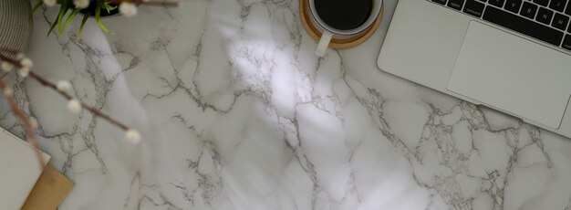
Input: Tell me the distance from the viewpoint to the black laptop key at [523, 26]. Answer in a sentence.
Output: The black laptop key at [523, 26] lies at roughly 106.8 cm from the camera.
Input: Could you estimate how far the point at [196, 85] is from the camera? Answer in a sentence.
Output: Relative to the camera, the point at [196, 85] sits at a depth of 108.7 cm.
Input: What's the z-distance of the laptop trackpad at [513, 75] from the camera? Answer in a sentence.
Output: In camera coordinates, the laptop trackpad at [513, 75] has a depth of 107.4 cm.
Input: is the camera less than 260 cm away from the point at [481, 55]
Output: Yes
Input: Find out if the point at [496, 23] is farther than 200 cm from the camera
Output: No
